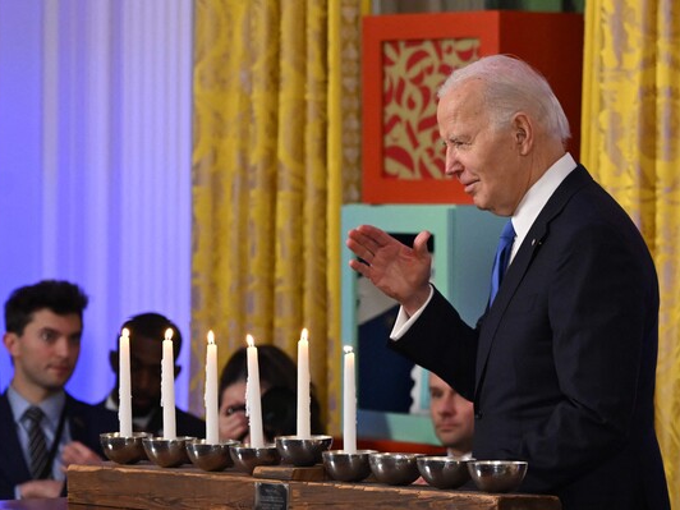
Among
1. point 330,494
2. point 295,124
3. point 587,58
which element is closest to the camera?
point 330,494

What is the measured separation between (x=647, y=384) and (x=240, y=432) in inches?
125

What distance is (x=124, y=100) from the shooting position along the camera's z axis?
31.3 feet

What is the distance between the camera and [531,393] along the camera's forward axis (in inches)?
173

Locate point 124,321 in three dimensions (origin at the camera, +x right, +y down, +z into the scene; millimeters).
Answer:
(-643, 198, 9205)

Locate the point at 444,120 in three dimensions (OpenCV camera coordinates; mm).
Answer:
(159, -205, 4720)

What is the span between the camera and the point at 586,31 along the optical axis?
723 cm

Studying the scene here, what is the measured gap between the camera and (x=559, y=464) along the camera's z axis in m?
4.12

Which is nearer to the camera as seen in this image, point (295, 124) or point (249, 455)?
point (249, 455)

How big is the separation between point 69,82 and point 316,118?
152 cm

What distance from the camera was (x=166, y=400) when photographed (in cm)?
459

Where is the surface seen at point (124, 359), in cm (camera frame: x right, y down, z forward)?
(-32, 16, 464)

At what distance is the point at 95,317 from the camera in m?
9.69

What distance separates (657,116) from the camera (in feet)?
22.8

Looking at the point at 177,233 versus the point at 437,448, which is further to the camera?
the point at 177,233

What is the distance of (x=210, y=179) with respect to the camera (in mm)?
8832

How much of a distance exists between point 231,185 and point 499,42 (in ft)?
6.23

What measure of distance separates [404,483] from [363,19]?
3.50m

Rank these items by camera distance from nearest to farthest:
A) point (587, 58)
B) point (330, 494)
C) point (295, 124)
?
point (330, 494)
point (587, 58)
point (295, 124)

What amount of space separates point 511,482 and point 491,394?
65 cm

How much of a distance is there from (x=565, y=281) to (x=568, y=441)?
283 millimetres

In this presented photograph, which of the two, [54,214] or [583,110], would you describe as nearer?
[583,110]

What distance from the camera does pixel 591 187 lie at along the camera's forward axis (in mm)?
4582
